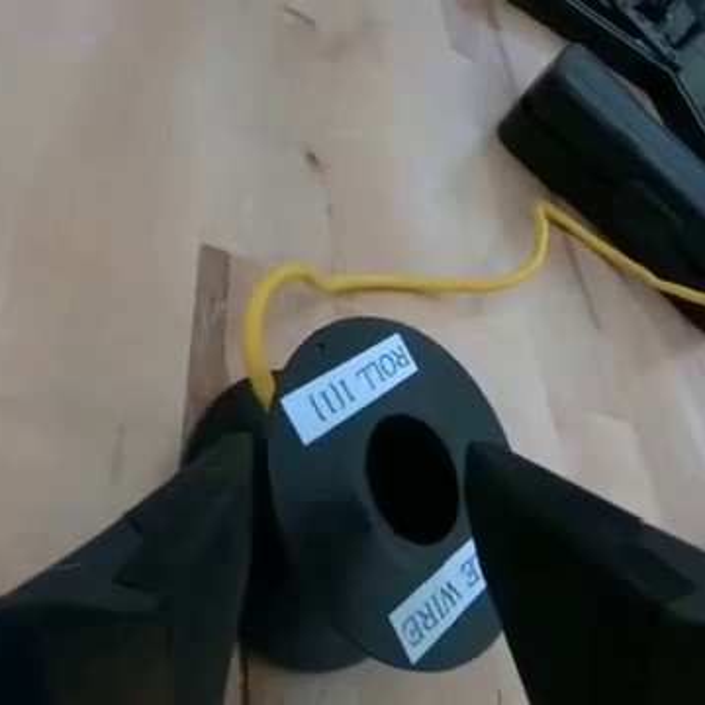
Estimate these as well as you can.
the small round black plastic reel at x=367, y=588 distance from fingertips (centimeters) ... 2.1
